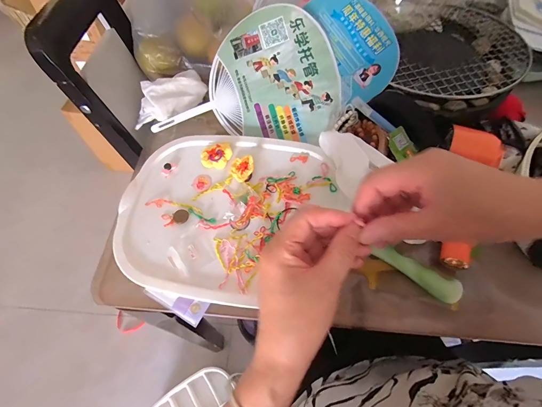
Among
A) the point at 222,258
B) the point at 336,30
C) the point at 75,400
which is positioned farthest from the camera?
the point at 75,400

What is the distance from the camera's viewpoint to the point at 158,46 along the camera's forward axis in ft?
1.72

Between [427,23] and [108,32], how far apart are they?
1.774 feet

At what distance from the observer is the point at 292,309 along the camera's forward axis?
212 millimetres

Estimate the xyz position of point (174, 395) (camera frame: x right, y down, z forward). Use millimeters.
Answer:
(-306, 605, 947)

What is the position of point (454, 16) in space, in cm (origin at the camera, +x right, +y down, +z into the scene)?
(32.3, -33.0, 53.0)

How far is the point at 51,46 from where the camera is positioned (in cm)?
39.7

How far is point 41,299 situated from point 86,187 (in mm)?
446

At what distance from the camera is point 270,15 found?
0.47 metres

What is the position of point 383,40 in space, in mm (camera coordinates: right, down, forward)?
(162, -236, 434)

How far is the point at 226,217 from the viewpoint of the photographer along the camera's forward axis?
40.4 cm

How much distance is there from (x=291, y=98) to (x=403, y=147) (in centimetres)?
18.2

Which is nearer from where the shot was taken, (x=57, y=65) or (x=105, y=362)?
(x=57, y=65)

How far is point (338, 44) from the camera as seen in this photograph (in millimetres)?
459

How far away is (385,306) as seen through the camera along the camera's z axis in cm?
37.0

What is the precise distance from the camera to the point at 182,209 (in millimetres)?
418

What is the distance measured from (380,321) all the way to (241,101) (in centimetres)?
37.5

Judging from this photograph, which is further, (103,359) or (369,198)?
(103,359)

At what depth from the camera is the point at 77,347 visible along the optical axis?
106.9 centimetres

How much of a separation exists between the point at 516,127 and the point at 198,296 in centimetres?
49.3

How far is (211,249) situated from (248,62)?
11.90 inches

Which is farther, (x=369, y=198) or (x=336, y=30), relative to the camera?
(x=336, y=30)

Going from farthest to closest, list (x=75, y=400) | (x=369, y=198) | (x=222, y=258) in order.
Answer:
(x=75, y=400) > (x=222, y=258) > (x=369, y=198)
